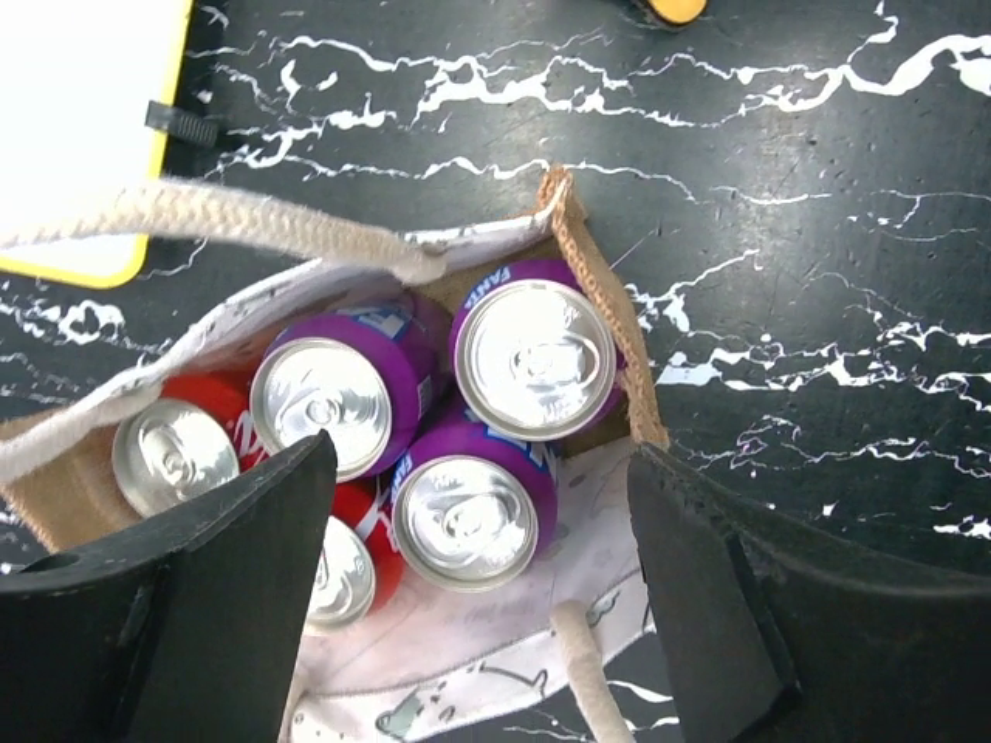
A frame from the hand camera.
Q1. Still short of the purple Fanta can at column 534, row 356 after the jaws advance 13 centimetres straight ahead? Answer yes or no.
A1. No.

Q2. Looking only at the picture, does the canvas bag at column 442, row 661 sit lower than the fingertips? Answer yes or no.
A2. Yes.

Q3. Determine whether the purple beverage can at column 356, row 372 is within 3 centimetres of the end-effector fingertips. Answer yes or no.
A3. No.

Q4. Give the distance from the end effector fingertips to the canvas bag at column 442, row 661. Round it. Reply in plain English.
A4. Roughly 12 centimetres.

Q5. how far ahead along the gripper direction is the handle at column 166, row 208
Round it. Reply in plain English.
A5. Approx. 1 centimetre.

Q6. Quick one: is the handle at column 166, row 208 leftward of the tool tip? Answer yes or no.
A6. Yes.

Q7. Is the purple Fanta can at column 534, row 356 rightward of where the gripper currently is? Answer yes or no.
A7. Yes.

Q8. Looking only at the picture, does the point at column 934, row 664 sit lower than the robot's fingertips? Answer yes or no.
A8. Yes.

